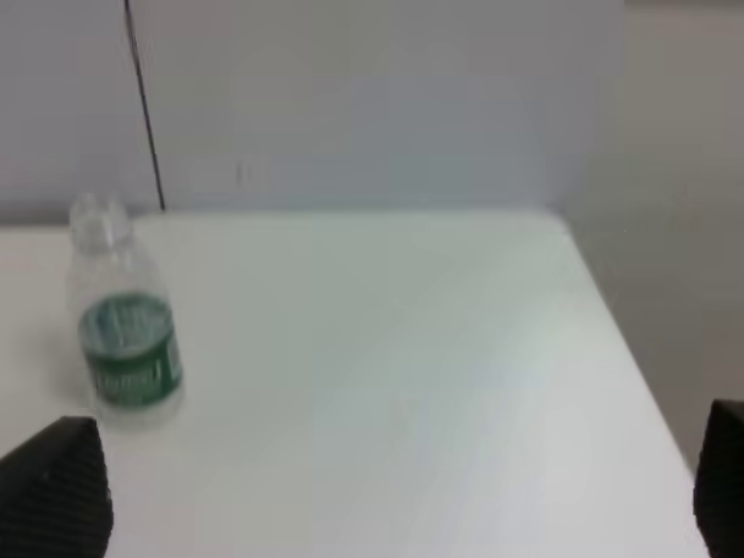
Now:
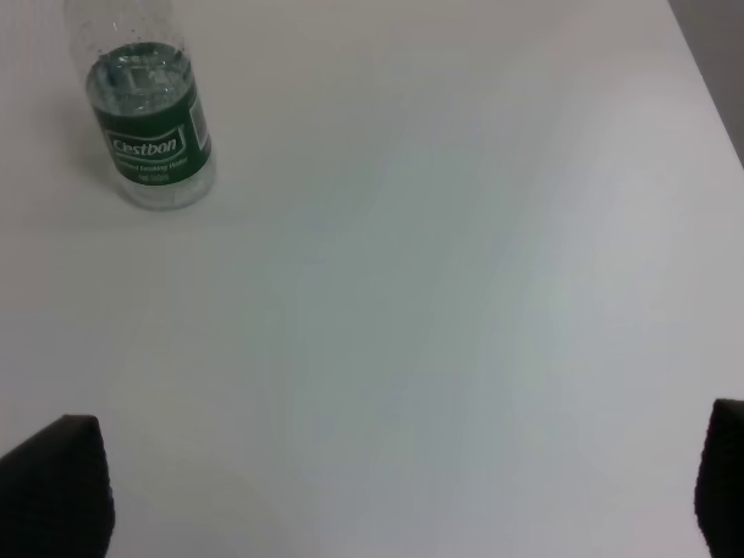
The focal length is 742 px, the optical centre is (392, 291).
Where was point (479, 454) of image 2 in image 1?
out of view
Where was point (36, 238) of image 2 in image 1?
hidden
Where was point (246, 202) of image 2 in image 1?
[209, 419]
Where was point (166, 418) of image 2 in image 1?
out of view
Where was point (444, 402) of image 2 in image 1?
out of view
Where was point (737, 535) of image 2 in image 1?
on the gripper
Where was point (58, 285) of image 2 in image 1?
hidden
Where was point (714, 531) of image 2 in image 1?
on the gripper
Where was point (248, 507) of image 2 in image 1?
out of view
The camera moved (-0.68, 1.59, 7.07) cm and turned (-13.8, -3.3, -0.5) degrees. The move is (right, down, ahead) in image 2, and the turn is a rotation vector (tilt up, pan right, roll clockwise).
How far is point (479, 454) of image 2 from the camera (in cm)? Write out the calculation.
Same point in image 1: out of view, so can't triangulate
Depth ≈ 36.6 cm
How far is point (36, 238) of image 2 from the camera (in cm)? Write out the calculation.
Same point in image 1: hidden, so can't triangulate
Depth ≈ 41.3 cm
